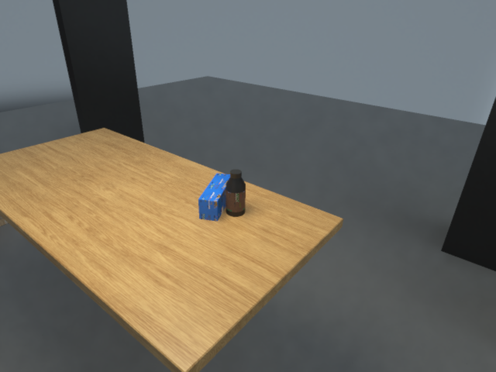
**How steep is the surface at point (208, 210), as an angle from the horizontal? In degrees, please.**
90 degrees

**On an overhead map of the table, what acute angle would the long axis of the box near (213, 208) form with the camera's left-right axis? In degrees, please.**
78 degrees

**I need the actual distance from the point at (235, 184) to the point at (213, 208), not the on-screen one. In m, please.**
0.08m

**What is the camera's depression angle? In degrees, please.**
28 degrees

